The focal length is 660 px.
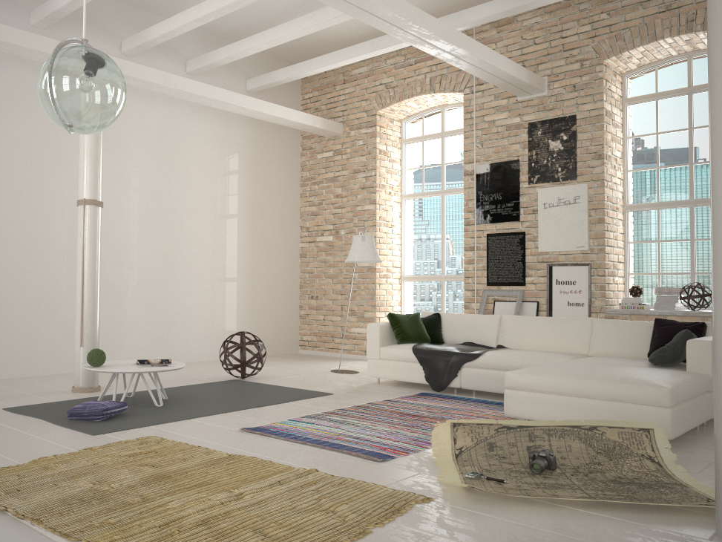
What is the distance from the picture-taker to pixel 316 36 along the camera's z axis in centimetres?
972

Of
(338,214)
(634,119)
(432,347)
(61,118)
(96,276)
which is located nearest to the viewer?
(61,118)

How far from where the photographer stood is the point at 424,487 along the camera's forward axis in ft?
11.6

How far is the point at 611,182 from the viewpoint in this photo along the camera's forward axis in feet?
27.1

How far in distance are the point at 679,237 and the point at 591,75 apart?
7.06ft

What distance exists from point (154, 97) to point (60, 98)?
5545 mm

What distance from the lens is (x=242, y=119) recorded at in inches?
392

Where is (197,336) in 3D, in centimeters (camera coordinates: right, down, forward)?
(-232, 94, 920)

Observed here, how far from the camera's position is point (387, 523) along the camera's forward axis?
9.73ft

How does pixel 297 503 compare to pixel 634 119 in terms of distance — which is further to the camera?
pixel 634 119

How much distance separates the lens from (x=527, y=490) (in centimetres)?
351

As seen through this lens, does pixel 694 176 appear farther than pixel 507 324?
Yes

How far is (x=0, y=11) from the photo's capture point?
7.01m

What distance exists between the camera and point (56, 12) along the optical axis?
6.97 meters

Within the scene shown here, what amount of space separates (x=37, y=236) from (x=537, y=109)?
20.6ft

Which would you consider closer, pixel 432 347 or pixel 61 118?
pixel 61 118

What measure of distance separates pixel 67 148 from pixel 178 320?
2.74m

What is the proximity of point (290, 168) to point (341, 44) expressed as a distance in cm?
207

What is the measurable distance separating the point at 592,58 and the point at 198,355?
6307 millimetres

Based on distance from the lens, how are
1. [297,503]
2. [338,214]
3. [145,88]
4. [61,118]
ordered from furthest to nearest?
[338,214] > [145,88] > [61,118] > [297,503]

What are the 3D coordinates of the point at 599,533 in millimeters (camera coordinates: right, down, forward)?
(1006, 1117, 2992)

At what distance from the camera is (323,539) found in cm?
272

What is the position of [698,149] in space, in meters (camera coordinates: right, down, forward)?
(3.83, -1.39, 8.15)
